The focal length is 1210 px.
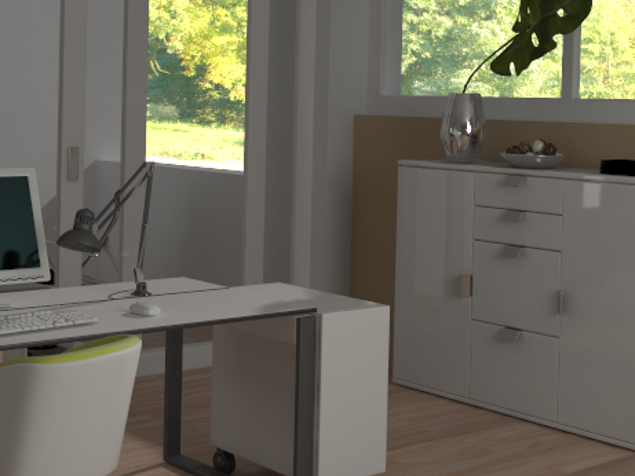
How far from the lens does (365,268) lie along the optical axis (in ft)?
21.9

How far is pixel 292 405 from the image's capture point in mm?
4150

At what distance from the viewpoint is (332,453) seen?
4091 mm

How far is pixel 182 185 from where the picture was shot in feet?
20.0

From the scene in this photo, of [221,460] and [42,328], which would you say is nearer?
[42,328]

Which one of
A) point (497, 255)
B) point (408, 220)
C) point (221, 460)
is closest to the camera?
point (221, 460)

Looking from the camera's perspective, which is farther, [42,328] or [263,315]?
[263,315]

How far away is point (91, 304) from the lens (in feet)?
13.1

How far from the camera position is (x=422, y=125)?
625cm

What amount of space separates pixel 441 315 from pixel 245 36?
179 centimetres

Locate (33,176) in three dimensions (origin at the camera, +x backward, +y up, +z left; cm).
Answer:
(-405, 21, 94)

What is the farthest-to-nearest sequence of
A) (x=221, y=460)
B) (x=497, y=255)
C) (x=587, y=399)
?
(x=497, y=255), (x=587, y=399), (x=221, y=460)

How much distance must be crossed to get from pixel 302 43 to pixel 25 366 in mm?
4140

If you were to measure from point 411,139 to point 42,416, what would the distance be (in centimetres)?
391

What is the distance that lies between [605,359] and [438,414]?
2.72 feet

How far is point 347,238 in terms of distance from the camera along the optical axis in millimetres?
6725

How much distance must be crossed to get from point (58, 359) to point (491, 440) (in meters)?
2.75

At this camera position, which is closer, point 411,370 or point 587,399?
point 587,399

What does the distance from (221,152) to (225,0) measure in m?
0.78

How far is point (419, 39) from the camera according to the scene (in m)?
6.39

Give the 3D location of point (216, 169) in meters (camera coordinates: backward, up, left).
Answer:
(-6.23, 0.35, 0.52)

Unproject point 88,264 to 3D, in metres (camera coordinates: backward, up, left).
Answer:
(-5.82, -0.12, 1.09)

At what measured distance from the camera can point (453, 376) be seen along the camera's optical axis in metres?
5.66
